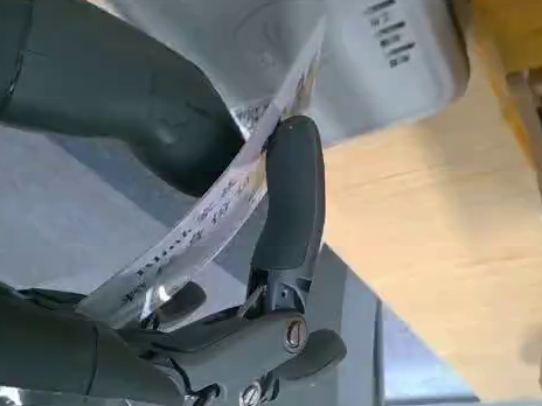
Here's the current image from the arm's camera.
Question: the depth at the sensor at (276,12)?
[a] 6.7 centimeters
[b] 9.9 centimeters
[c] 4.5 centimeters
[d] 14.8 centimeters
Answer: d

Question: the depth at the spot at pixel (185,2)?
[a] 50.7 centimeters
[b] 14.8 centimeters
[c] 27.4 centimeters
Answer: b

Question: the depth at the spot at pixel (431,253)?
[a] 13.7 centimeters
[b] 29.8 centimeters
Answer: b

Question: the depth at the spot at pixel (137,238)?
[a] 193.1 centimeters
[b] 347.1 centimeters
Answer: a

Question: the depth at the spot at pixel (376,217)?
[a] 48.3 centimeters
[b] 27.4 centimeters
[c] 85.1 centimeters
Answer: b

